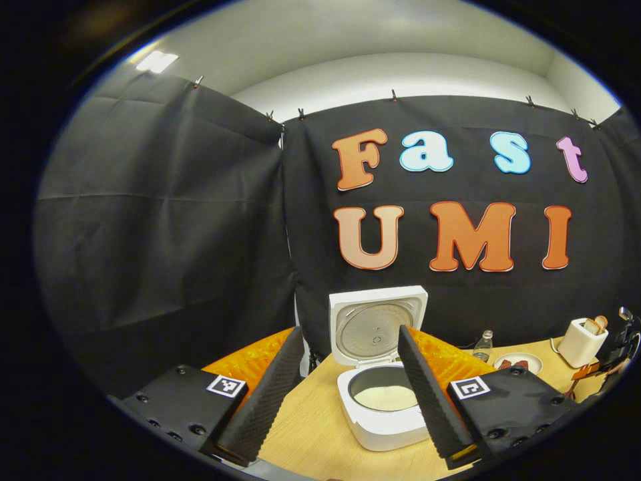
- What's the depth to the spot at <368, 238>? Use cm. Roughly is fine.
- ~90 centimetres
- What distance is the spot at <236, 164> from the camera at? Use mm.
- ~838 millimetres
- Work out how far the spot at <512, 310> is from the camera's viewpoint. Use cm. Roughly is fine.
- ~57 centimetres
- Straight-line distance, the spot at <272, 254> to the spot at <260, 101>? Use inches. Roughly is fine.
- ~46 inches
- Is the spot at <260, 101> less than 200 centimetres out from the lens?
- Yep
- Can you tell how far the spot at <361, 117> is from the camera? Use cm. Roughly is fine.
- ~89 centimetres
